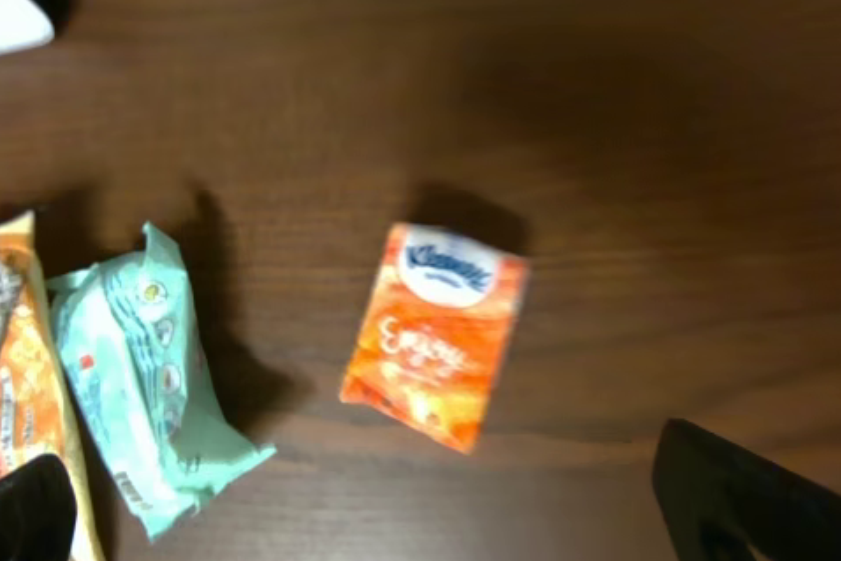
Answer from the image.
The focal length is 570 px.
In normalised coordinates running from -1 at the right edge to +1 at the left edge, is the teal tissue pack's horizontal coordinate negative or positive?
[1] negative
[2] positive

[2] positive

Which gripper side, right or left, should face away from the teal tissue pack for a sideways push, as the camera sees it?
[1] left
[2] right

[2] right

